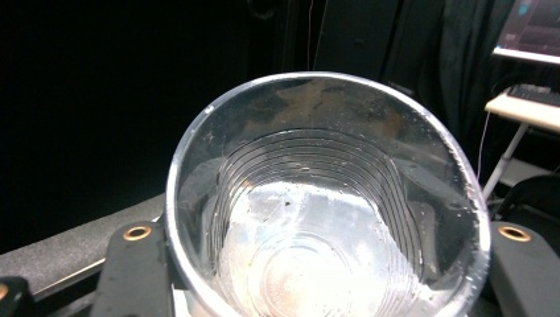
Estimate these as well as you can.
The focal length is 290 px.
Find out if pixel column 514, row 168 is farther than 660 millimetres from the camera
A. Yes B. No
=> A.
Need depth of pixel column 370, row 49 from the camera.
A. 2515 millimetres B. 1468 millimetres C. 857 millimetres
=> B.
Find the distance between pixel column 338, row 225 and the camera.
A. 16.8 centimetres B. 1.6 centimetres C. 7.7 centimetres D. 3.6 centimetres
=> A.
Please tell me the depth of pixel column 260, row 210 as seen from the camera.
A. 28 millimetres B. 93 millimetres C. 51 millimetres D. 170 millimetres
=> D.
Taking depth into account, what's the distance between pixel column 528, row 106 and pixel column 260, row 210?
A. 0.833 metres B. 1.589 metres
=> B.
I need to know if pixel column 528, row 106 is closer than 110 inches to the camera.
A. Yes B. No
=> A.
